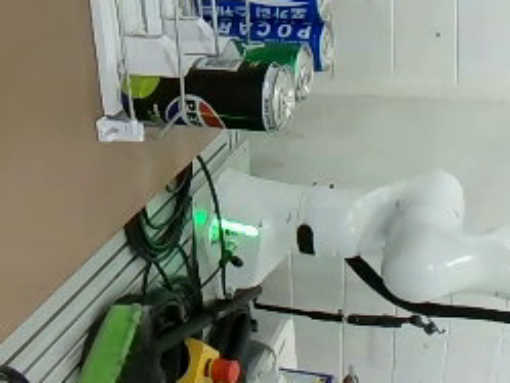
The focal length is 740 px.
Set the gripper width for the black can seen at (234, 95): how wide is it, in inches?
~2.0 in
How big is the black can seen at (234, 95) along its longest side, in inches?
~5.3 in
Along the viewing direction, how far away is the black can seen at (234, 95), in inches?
~22.2 in
